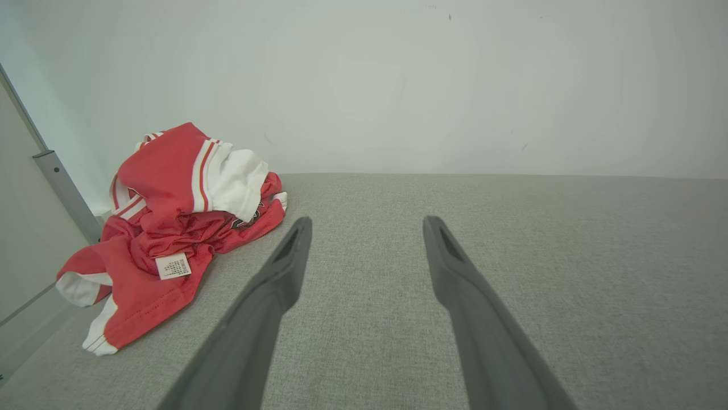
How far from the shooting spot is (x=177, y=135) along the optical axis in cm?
32.3

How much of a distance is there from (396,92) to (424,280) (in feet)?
1.475

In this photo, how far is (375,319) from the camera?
0.226m

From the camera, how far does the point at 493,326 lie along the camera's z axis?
6.2 cm

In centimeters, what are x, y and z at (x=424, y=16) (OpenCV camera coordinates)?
(11.2, -37.6, 49.9)

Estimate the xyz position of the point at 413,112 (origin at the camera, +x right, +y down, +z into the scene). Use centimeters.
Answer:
(10.6, -22.6, 58.5)

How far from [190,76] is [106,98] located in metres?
0.250

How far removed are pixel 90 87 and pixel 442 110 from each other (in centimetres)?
84.1

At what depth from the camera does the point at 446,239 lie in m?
0.091

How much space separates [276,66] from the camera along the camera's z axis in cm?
56.7

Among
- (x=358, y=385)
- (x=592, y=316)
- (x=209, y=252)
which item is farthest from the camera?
(x=209, y=252)

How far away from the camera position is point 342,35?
52.8 cm

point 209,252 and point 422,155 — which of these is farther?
point 422,155

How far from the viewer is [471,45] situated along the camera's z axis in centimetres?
51.4

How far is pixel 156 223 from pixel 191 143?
0.114 m

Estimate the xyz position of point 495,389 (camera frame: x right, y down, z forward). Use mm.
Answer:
(26, 35, 54)

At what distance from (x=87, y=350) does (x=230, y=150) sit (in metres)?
0.261

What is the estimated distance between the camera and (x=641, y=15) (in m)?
0.454

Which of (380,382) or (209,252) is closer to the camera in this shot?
(380,382)

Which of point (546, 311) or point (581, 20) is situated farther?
point (581, 20)

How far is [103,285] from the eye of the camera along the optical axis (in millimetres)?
278

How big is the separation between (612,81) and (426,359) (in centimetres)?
65.9

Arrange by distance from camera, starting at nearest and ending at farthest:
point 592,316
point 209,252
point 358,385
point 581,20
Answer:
point 358,385
point 592,316
point 209,252
point 581,20
